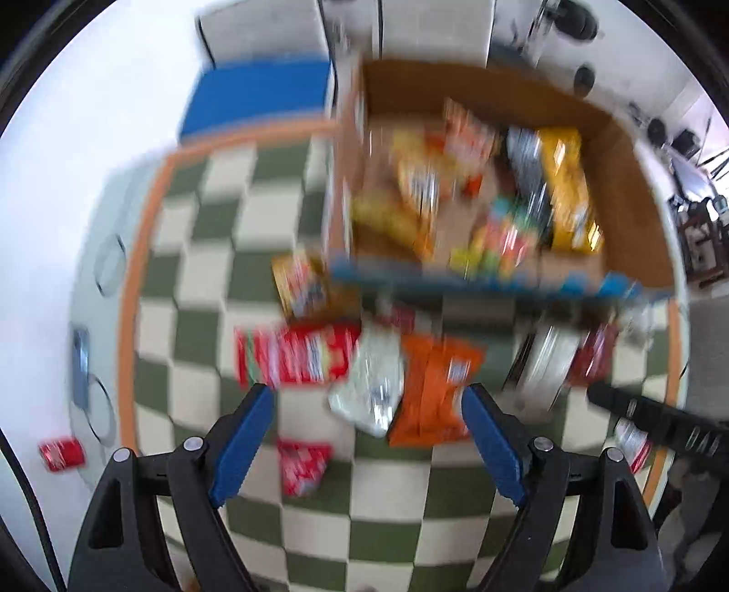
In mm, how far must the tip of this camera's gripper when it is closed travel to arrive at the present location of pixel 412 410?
118

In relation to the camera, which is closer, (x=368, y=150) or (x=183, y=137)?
(x=368, y=150)

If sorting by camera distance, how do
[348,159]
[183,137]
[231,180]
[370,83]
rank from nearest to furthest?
[348,159], [370,83], [231,180], [183,137]

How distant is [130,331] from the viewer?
0.284 m

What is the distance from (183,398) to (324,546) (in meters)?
0.234

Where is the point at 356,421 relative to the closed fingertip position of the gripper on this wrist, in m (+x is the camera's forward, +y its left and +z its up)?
(0.115, 0.009, -0.070)

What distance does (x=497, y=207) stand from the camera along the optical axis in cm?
23.7

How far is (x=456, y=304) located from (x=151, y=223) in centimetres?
42.3

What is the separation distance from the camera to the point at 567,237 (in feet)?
0.726

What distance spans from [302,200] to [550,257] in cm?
27.7

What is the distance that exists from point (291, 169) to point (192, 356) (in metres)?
0.248

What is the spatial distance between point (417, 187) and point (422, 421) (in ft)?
0.643

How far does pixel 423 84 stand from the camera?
8.87 inches

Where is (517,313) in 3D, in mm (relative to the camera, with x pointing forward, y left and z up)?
(251, -152, -5)

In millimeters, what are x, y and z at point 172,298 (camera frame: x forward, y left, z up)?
(284, 237, 14)

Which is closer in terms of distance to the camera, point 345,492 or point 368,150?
point 345,492

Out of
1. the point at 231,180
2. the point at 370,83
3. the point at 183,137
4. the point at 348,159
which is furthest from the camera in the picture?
the point at 183,137

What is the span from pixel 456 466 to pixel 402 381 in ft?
0.344

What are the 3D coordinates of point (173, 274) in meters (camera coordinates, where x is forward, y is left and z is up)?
(0.289, 0.242, 0.044)

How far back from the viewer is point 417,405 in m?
0.226

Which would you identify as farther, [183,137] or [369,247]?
[183,137]

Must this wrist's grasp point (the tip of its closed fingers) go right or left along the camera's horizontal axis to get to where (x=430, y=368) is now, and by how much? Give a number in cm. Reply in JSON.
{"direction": "right", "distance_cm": 5.4}

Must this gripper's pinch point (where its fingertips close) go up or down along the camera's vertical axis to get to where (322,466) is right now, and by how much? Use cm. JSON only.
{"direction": "down", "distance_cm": 10.9}

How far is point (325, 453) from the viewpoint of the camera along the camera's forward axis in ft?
0.771

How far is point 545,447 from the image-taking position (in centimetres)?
6.6

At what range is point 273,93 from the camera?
1.846 ft

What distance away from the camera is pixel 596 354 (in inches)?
9.10
